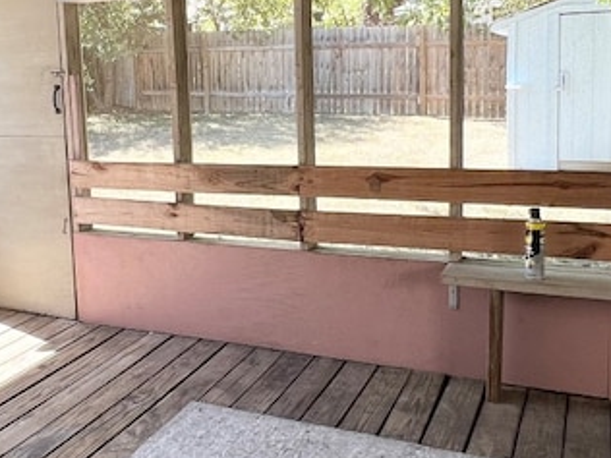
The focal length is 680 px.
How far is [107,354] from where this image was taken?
3.69 meters

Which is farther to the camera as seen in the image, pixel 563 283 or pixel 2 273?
pixel 2 273

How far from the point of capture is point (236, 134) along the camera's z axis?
3.71m

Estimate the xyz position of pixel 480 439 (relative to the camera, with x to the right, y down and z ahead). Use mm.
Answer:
(675, 820, 2911)

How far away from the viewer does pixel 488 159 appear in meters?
3.28

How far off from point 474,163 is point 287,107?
3.20 feet

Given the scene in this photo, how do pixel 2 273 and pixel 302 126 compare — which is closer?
pixel 302 126

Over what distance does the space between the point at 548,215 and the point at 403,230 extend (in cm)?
65

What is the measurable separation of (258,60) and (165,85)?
57 centimetres

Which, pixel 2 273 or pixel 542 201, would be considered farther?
pixel 2 273

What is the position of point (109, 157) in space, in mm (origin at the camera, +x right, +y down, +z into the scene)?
(-1189, -432, 3990)

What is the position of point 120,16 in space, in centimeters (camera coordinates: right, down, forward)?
(-108, -124, 378)

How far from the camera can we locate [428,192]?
3.36 m

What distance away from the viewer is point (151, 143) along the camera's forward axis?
388 centimetres

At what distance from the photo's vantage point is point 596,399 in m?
3.28

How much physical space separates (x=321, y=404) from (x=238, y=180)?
1.23m

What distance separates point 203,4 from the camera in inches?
142

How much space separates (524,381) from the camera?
3364mm

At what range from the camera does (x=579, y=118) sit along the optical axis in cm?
313

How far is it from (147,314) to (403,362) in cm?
149

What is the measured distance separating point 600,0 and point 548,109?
1.66 feet
